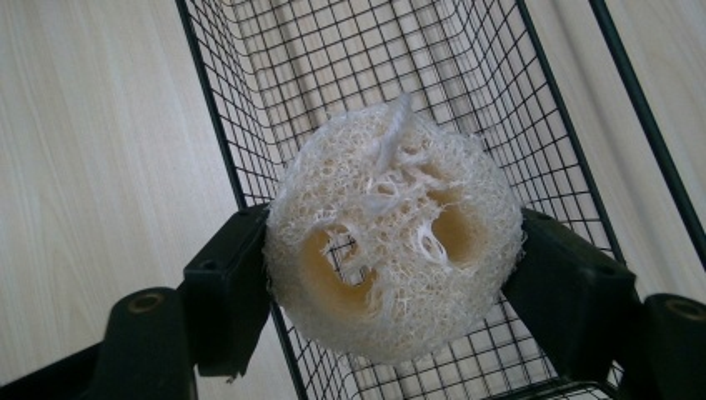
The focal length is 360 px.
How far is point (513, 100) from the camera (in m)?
0.230
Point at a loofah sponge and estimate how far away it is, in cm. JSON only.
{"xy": [393, 245], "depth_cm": 7.2}
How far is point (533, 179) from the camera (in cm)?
22.5
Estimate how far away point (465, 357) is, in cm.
22.5
